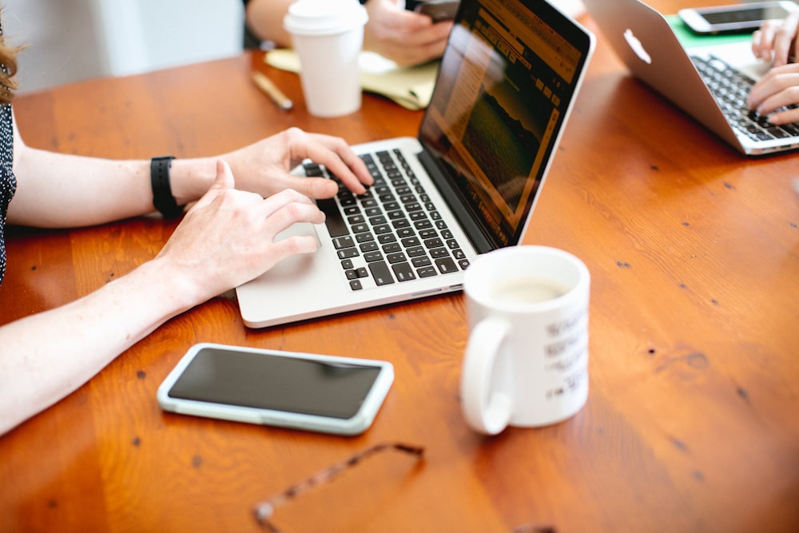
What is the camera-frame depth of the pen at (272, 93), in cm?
127.1
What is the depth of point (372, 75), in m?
1.27
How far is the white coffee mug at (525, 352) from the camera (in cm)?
55.5
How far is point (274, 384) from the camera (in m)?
0.63
